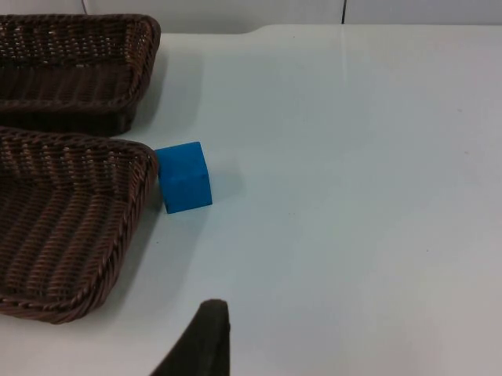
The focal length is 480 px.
- what is distance of the blue cube to the camera
- Roughly 46.9 cm.
- How much is the width of the blue cube?
- Roughly 4.8 cm.
